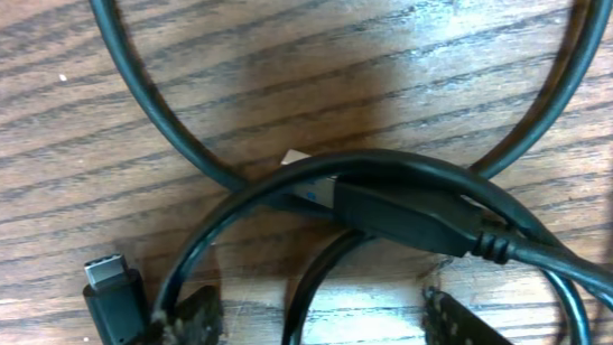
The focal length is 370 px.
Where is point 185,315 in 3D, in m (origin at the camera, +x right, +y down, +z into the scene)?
(-0.025, 0.030, 0.076)

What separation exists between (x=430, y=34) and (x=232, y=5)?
4.3 centimetres

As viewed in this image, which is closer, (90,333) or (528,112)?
(528,112)

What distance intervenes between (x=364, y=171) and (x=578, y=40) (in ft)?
0.176

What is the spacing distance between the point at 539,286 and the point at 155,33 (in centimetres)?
11.1

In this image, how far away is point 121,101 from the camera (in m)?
0.085

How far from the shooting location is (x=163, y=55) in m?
0.082

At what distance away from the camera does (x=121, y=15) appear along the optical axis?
0.264ft

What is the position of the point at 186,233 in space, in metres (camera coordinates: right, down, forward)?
(-0.030, 0.015, 0.093)

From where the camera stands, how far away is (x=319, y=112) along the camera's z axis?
8.3cm

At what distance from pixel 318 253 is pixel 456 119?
46 mm

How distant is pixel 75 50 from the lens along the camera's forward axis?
0.083 meters

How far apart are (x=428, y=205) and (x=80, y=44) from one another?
0.272 feet

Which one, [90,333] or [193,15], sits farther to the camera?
[90,333]

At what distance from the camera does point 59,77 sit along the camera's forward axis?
8.5 cm

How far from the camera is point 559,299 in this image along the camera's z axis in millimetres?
90

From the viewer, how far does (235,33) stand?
8.0 centimetres

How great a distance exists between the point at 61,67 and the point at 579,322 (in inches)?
5.49

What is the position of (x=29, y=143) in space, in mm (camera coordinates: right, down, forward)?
(-66, -7, 90)

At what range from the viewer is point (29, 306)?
0.102m
